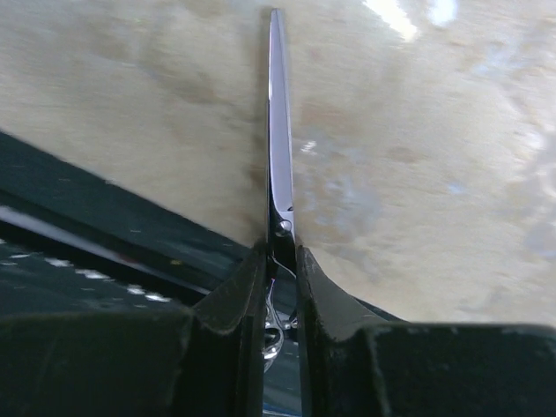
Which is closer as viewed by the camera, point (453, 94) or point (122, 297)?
point (453, 94)

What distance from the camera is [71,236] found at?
13.4 centimetres

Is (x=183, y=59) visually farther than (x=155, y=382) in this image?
Yes

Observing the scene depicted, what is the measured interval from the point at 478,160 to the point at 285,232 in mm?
83

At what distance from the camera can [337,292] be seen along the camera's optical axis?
0.093m

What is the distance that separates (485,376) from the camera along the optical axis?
0.097ft

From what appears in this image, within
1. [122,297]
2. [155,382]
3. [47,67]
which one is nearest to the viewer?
[155,382]

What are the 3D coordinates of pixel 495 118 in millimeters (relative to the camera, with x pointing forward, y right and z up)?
(126, 81, 33)

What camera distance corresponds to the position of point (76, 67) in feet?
0.324

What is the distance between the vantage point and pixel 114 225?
133 mm

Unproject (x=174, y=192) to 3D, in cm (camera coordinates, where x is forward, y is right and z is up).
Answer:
(12.7, -3.7, 0.6)

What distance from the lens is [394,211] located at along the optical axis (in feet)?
0.478

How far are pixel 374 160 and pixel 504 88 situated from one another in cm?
5.1

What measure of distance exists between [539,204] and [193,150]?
0.507ft

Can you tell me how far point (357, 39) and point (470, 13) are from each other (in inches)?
1.41

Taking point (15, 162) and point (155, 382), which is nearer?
point (155, 382)

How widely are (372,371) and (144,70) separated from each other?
100mm

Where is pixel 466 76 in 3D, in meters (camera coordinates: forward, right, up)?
(0.115, 0.064, 0.045)

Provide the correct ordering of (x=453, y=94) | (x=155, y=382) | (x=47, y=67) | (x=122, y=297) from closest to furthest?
(x=155, y=382) < (x=47, y=67) < (x=453, y=94) < (x=122, y=297)

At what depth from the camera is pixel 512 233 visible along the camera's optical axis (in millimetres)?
164

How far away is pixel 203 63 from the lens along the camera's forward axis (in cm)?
10.3

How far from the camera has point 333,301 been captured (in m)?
0.086

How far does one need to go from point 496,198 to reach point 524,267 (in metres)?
0.061
